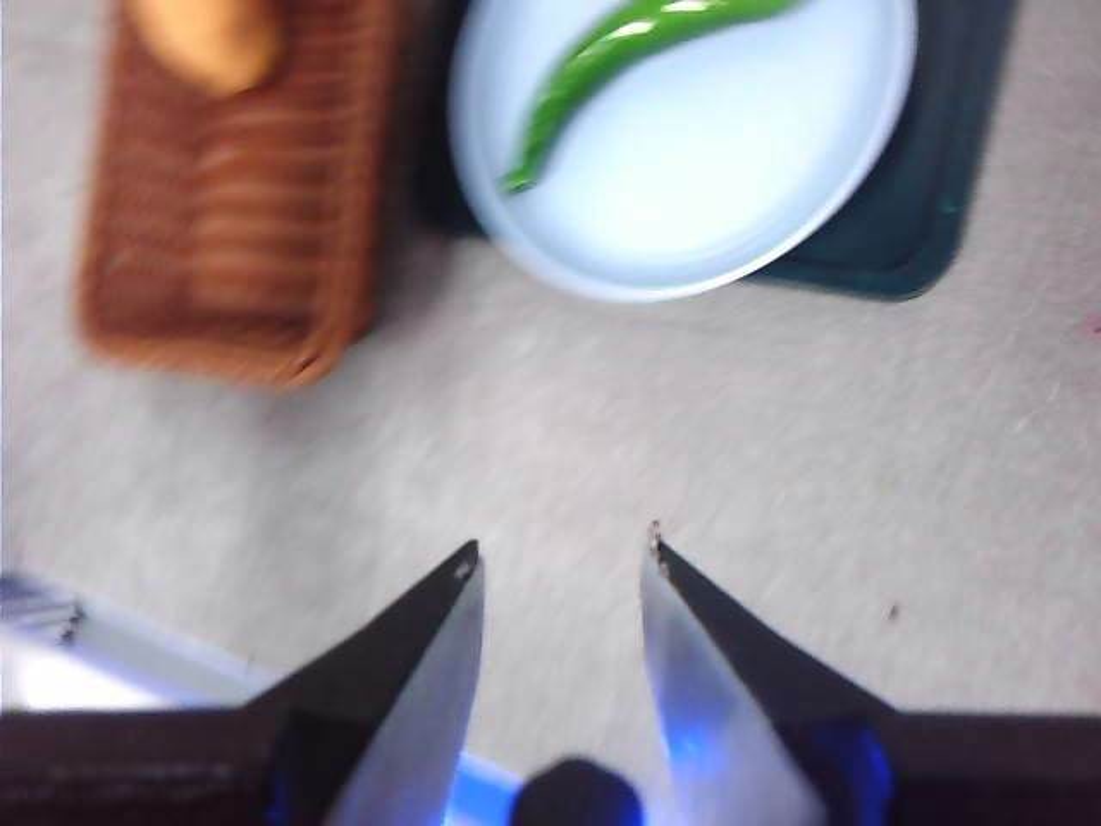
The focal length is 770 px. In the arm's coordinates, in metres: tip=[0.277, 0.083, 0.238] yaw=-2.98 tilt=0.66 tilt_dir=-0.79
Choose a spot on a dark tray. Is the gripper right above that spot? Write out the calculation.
Dark tray: at (888, 245)
Spot straight below the gripper: (784, 559)
Gap right in the image ≈ 0.047 m
Gap up in the image ≈ 0.128 m
Image right, in the arm's axes = (cos(yaw), sin(yaw)) = (cos(-2.98), sin(-2.98)) = (-0.987, -0.161)
Image up, in the arm's axes = (-sin(yaw), cos(yaw)) = (0.161, -0.987)
Move = gap right * image right + gap up * image up = 0.047 * (-0.987, -0.161) + 0.128 * (0.161, -0.987) = (-0.026, -0.134) m
Goal = tip + move = (0.277, 0.083) + (-0.026, -0.134) = (0.251, -0.051) m
Distance to move = sqrt((-0.026)^2 + (-0.134)^2) = 0.136 m
Lined up (within 0.02 m)? 0.136 >= 0.02, so no
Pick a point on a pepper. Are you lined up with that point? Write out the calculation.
Pepper: at (644, 26)
Spot straight below the gripper: (784, 559)
Gap right in the image ≈ -0.045 m
Gap up in the image ≈ 0.227 m
Image right, in the arm's axes = (cos(yaw), sin(yaw)) = (cos(-2.98), sin(-2.98)) = (-0.987, -0.161)
Image up, in the arm's axes = (-sin(yaw), cos(yaw)) = (0.161, -0.987)
Move = gap right * image right + gap up * image up = -0.045 * (-0.987, -0.161) + 0.227 * (0.161, -0.987) = (0.081, -0.217) m
Goal = tip + move = (0.277, 0.083) + (0.081, -0.217) = (0.358, -0.134) m
Distance to move = sqrt(0.081^2 + (-0.217)^2) = 0.232 m
Lined up (within 0.02 m)? 0.232 >= 0.02, so no
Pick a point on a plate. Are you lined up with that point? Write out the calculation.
Plate: at (725, 147)
Spot straight below the gripper: (784, 559)
Gap right in the image ≈ -0.017 m
Gap up in the image ≈ 0.180 m
Image right, in the arm's axes = (cos(yaw), sin(yaw)) = (cos(-2.98), sin(-2.98)) = (-0.987, -0.161)
Image up, in the arm's axes = (-sin(yaw), cos(yaw)) = (0.161, -0.987)
Move = gap right * image right + gap up * image up = -0.017 * (-0.987, -0.161) + 0.180 * (0.161, -0.987) = (0.046, -0.175) m
Goal = tip + move = (0.277, 0.083) + (0.046, -0.175) = (0.323, -0.092) m
Distance to move = sqrt(0.046^2 + (-0.175)^2) = 0.181 m
Lined up (within 0.02 m)? 0.181 >= 0.02, so no
